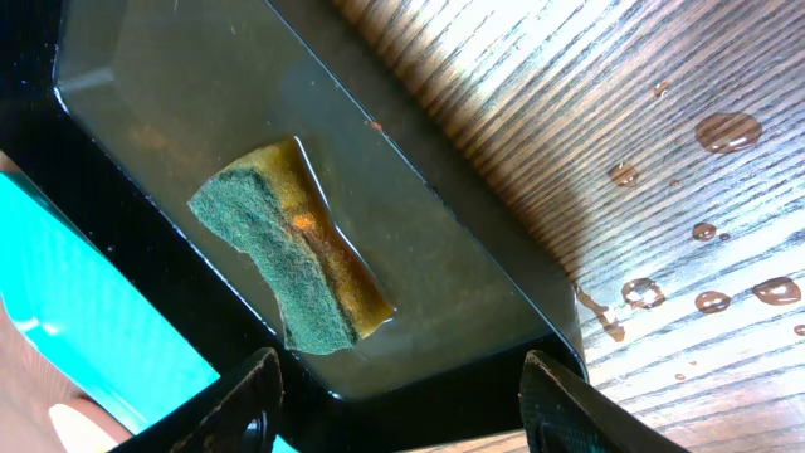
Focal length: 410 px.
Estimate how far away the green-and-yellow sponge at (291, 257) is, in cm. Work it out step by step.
Physical span ≈ 9.2 cm
Edges: (236, 160), (344, 349)
Span in pixels = √((344 − 236)² + (349 − 160)²) = 218 px
Distance from the camera = focal length × physical span / span in pixels = 410 × 9.2 / 218 = 17.3 cm
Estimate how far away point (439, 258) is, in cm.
17.1
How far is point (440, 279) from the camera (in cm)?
17.6
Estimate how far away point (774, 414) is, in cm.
14.3
